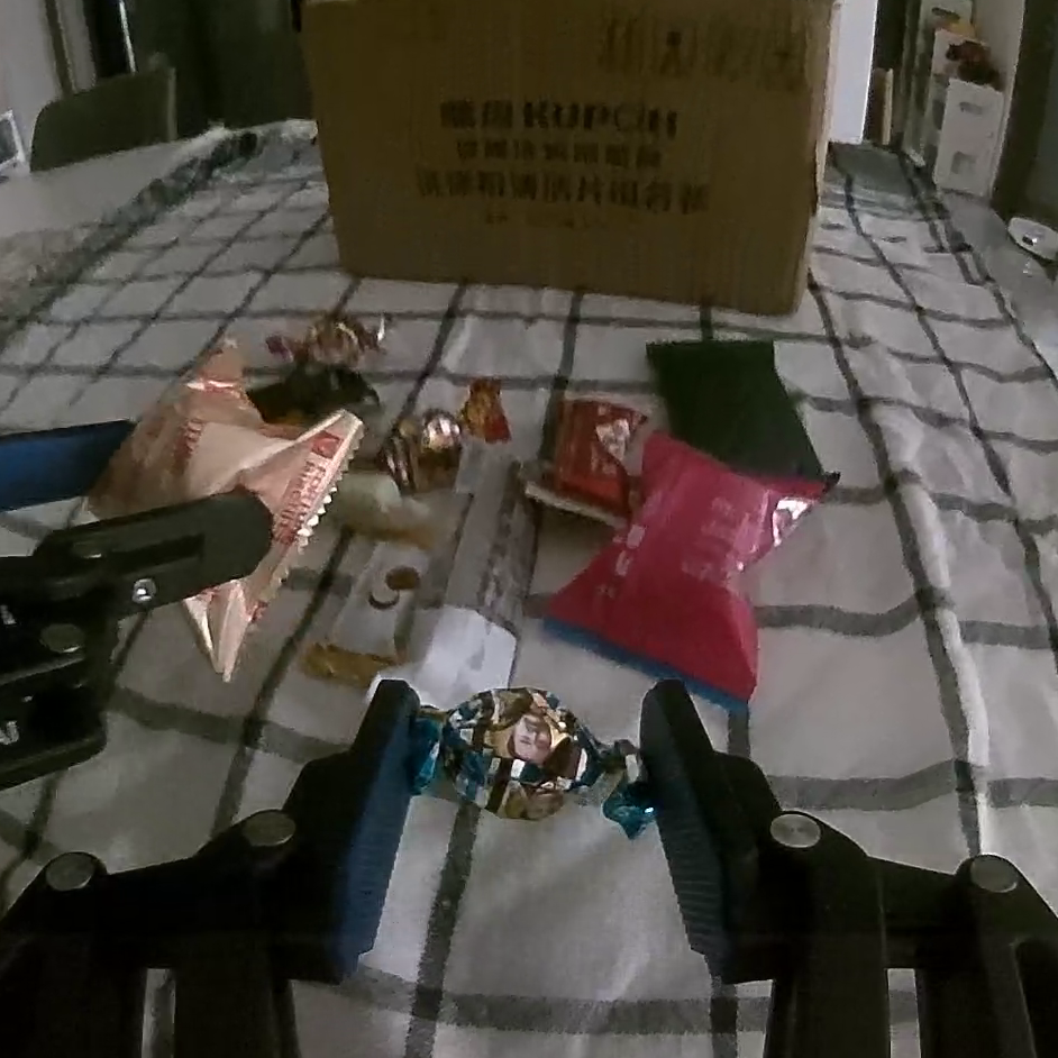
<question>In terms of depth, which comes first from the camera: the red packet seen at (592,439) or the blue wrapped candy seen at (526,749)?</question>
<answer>The blue wrapped candy.</answer>
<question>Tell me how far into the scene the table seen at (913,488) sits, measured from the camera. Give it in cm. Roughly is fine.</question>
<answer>20 centimetres.</answer>
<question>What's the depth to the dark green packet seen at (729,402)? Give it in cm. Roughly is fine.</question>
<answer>24 centimetres.</answer>
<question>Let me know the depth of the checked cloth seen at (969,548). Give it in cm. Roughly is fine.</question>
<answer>19 centimetres.</answer>
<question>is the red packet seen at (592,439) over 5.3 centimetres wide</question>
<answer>Nope.</answer>
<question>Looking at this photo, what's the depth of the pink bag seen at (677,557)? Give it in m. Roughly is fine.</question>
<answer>0.17 metres.</answer>
